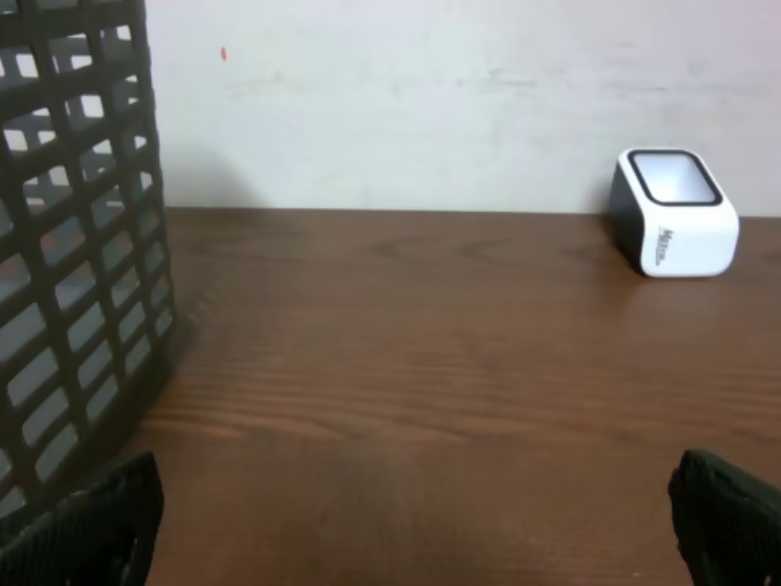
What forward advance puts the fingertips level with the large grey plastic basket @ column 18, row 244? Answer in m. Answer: 0.112 m more.
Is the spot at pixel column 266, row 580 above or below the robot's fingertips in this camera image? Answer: The spot at pixel column 266, row 580 appears below the robot's fingertips in the camera image.
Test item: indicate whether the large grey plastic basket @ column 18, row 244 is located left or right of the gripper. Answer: left
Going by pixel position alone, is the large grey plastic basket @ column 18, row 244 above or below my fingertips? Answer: The large grey plastic basket @ column 18, row 244 appears above the fingertips in the image.
